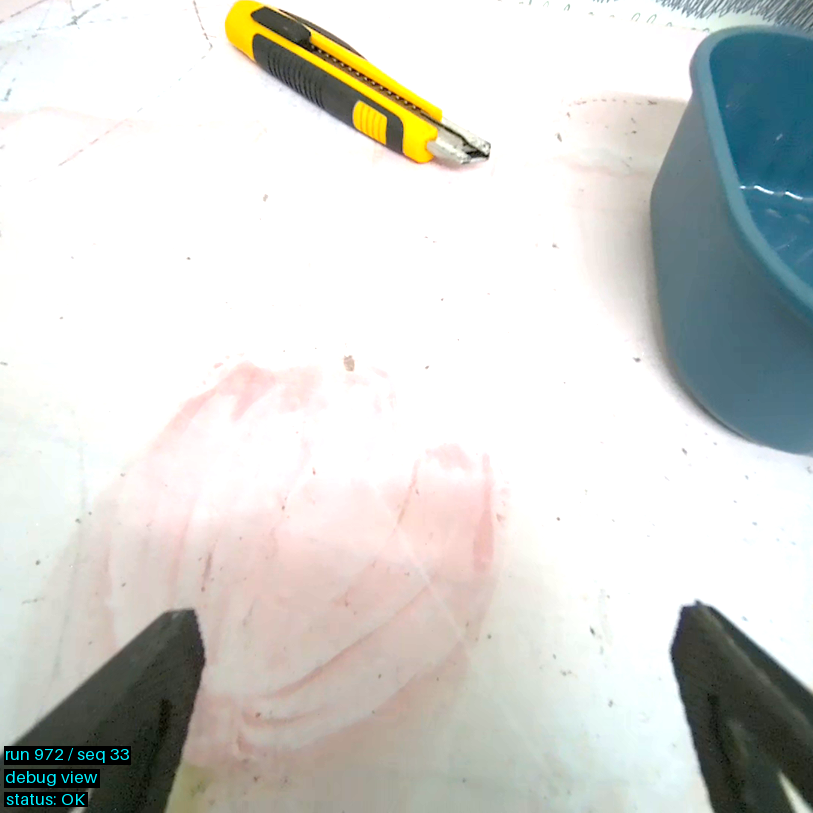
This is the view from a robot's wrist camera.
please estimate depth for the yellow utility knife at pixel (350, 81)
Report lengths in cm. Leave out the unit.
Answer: 23.3
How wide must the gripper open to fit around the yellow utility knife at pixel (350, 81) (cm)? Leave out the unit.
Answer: 3.0
